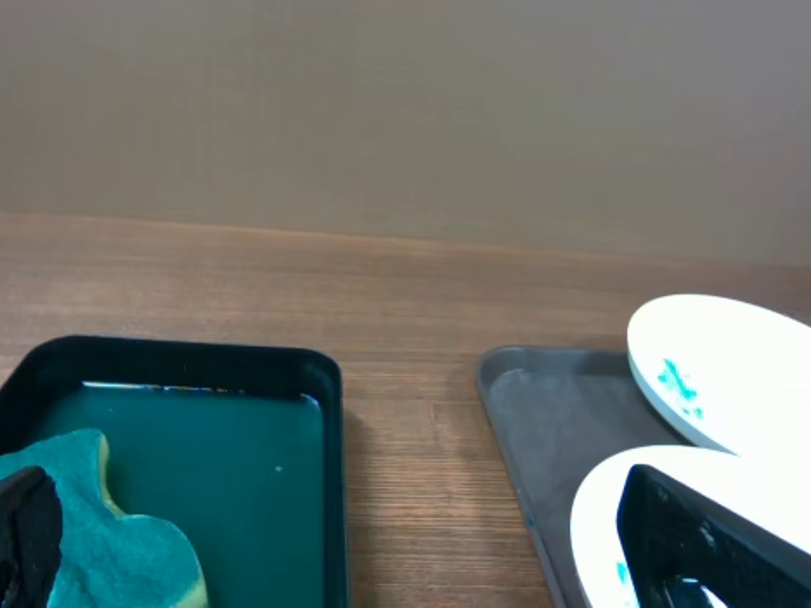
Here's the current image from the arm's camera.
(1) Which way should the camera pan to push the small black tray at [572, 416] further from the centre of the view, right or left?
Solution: Left
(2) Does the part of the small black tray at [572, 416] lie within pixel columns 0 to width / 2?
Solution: No
